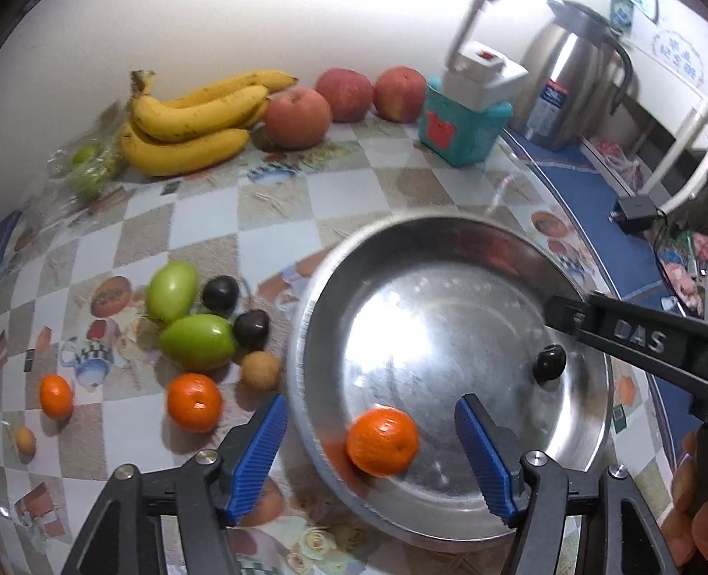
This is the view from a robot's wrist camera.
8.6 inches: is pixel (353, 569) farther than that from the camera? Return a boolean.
false

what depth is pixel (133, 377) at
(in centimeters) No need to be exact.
18 centimeters

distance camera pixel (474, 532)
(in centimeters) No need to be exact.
12 centimeters

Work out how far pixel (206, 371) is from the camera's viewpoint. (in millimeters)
186 millimeters

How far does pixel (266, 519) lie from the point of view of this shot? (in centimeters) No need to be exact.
14 centimeters

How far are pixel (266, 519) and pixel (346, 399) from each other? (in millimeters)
95 millimeters

